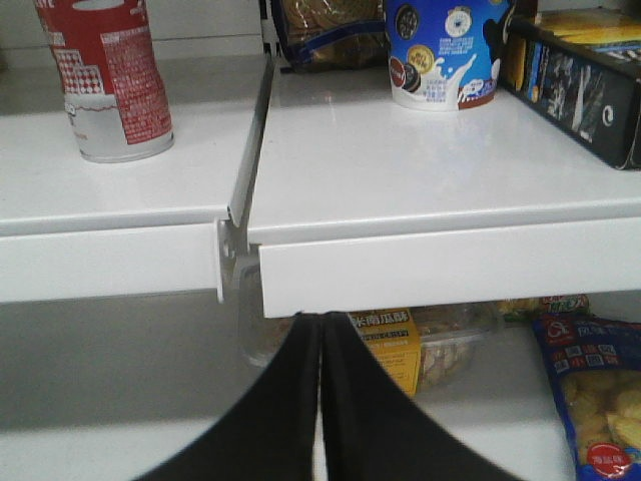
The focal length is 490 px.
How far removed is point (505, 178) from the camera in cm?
21.8

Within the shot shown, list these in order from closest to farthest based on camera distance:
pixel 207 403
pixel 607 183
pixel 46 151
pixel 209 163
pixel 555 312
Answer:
pixel 607 183
pixel 209 163
pixel 46 151
pixel 207 403
pixel 555 312

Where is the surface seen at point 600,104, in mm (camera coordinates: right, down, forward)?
(126, -54, 225)

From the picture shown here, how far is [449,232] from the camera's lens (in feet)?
0.620

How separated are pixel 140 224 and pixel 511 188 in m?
0.159

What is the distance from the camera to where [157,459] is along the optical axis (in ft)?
1.465

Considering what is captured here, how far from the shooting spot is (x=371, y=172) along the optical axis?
0.772 feet

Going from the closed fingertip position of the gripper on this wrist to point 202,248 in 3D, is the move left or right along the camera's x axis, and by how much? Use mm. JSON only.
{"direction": "left", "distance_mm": 50}

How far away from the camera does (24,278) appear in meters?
0.213

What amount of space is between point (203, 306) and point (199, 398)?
14.9 centimetres

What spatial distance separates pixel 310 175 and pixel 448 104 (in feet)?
0.388

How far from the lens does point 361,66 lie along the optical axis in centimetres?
41.7

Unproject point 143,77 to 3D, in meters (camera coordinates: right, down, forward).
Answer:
(-0.092, -0.077, 0.257)

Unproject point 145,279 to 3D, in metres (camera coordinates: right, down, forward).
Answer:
(-0.075, 0.023, 0.214)

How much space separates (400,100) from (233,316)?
38.2 cm

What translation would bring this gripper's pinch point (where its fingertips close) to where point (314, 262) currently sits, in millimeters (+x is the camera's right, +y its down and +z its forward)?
(-2, -16, 69)

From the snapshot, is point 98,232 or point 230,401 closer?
point 98,232

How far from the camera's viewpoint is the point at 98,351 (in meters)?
0.573

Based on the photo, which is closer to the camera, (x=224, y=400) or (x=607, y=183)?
(x=607, y=183)

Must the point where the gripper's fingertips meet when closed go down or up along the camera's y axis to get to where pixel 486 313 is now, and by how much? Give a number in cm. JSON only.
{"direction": "down", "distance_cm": 5.1}

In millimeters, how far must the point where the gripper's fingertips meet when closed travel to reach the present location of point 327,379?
26

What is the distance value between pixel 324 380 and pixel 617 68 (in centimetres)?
19.6

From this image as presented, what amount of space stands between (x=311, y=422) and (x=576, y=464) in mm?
409

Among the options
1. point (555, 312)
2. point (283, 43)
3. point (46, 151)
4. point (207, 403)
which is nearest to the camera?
point (46, 151)

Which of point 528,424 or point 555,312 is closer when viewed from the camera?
point 528,424

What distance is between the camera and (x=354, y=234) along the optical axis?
0.633 feet

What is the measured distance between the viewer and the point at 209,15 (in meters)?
0.495
